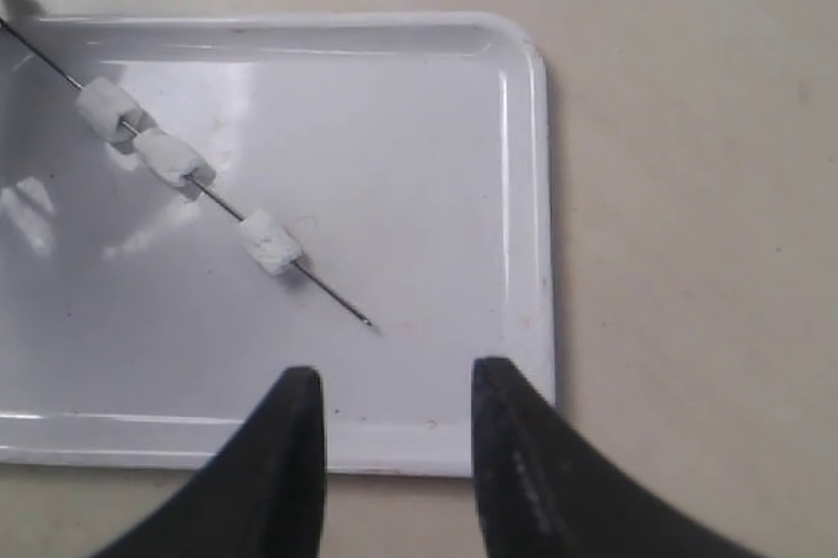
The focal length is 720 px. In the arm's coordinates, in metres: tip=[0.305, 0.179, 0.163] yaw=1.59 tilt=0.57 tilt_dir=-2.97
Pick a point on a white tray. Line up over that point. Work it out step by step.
White tray: pixel (103, 326)
Spot straight below the gripper: (426, 394)
Gap right in the image ≈ -0.138 m
Gap up in the image ≈ 0.026 m
Image right, in the arm's axes = (cos(yaw), sin(yaw)) = (cos(1.59), sin(1.59)) = (-0.019, 1.000)
Image up, in the arm's axes = (-sin(yaw), cos(yaw)) = (-1.000, -0.019)
Move = gap right × image right + gap up × image up = -0.138 × (-0.019, 1.000) + 0.026 × (-1.000, -0.019) = (-0.023, -0.138) m
Goal = tip + move = (0.305, 0.179) + (-0.023, -0.138) = (0.282, 0.041) m
Length of the move = √((-0.023)² + (-0.138)²) = 0.140 m
Already lined up (within 0.02 m)? 0.140 ≥ 0.02, so no
